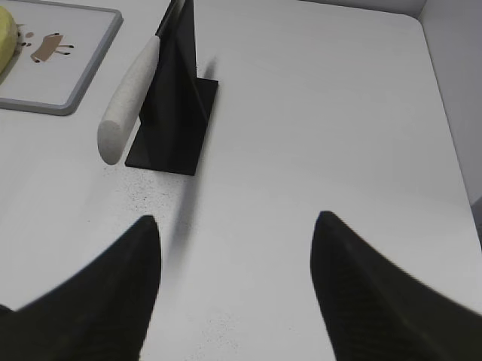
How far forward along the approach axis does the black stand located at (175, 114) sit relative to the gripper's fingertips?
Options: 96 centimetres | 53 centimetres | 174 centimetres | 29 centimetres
29 centimetres
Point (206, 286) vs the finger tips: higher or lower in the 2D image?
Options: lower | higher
lower
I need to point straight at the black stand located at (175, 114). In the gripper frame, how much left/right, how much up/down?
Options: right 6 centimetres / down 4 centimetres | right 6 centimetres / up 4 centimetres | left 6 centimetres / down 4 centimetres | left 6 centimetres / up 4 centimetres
left 6 centimetres / down 4 centimetres
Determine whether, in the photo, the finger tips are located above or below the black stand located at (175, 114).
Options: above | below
below
